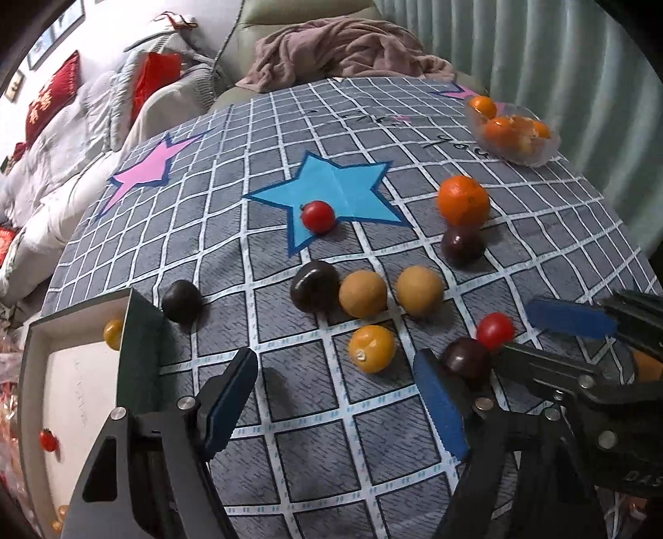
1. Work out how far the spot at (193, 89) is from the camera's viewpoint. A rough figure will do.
roughly 25 inches
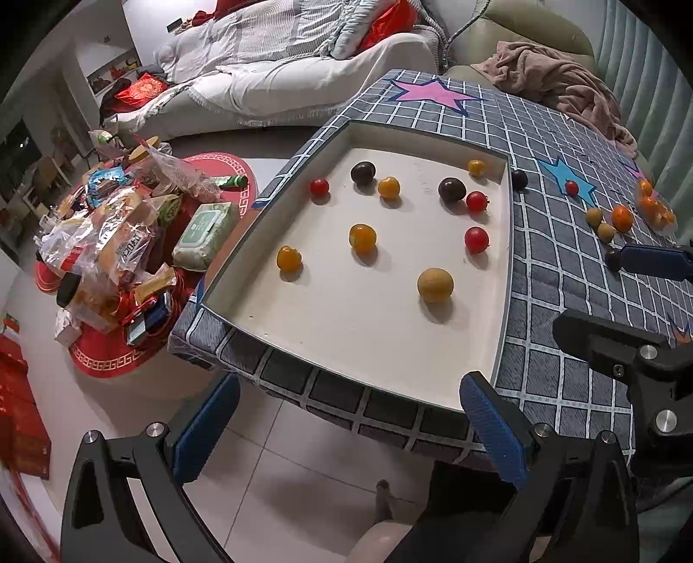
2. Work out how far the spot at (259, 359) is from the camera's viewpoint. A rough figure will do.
roughly 7 inches
